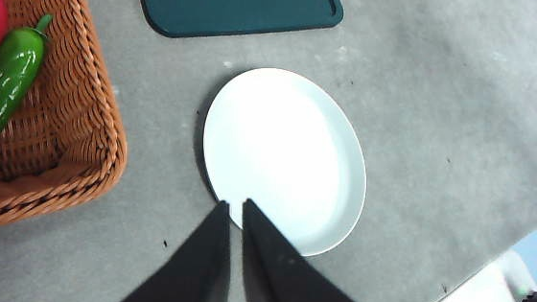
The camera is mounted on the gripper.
Can you tell me whether the white plate at x=282, y=146 or the basket at x=58, y=155 is closer to the gripper's fingertips?
basket

Relative to the gripper, is the green pepper at x=10, y=76 positioned on the left or the right in this image?
left

Should the basket at x=58, y=155 go down or up in the frame in order to reach the green pepper at x=10, y=76?
up

